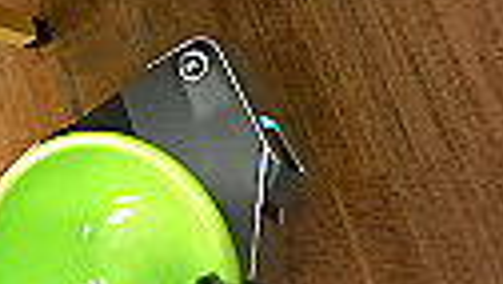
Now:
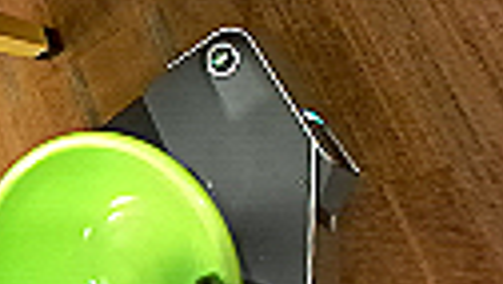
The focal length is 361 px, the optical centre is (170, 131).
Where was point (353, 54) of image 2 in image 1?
[314, 66]
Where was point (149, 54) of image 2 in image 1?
[132, 50]
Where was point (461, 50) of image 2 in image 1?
[405, 71]
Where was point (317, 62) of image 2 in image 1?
[283, 71]
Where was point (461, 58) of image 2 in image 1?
[404, 78]
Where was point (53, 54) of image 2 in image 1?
[41, 44]
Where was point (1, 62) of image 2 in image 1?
out of view
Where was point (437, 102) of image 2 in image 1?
[381, 115]
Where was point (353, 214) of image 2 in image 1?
[304, 210]
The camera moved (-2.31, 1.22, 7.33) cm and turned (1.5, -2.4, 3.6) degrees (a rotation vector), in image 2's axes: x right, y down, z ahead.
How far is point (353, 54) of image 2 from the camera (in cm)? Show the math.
Match in image 1: (314, 66)
Lens distortion: small
With the camera's turn undone = (314, 66) rotated by (-1.5, 2.4, -3.6) degrees = (327, 65)
Disparity in x = 327 - 353 = -26 px
Pixels from centre = 327 - 170 = 157 px
Depth = (focal length * move right - pixels from centre * move ahead) / disparity = (361 * (-2.31) - 157 * 7.33) / (-26) = (-833.91 - 1150.81) / (-26) = -1984.72 / (-26) = 76.3 cm
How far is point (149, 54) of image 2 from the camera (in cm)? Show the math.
Match in image 1: (132, 50)
Lens distortion: small
With the camera's turn undone = (132, 50) rotated by (-1.5, 2.4, -3.6) degrees = (143, 62)
Disparity in y = 62 - 54 = 8 px, too small to triangulate
Depth by eye ≈ 99.1 cm
